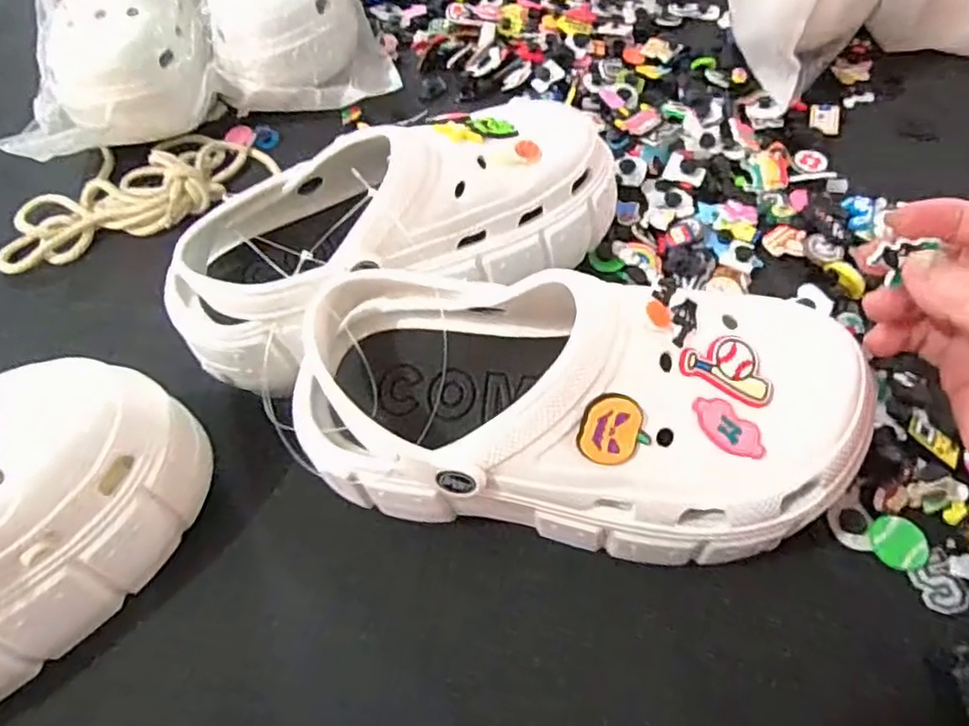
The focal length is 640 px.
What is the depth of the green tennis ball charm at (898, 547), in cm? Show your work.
Opposite edges: (869, 544), (929, 544)
Real size ≈ 2.7 cm
Apparent size = 929 - 869 = 60 px
Depth = focal length * real size / apparent size = 640 * 2.7 / 60 = 28.8 cm
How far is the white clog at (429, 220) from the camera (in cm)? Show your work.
Opposite edges: (175, 328), (603, 138)
Real size ≈ 25.9 cm
Apparent size = sqrt((603 - 175)^2 + (328 - 138)^2) = 468 px
Depth = focal length * real size / apparent size = 640 * 25.9 / 468 = 35.4 cm
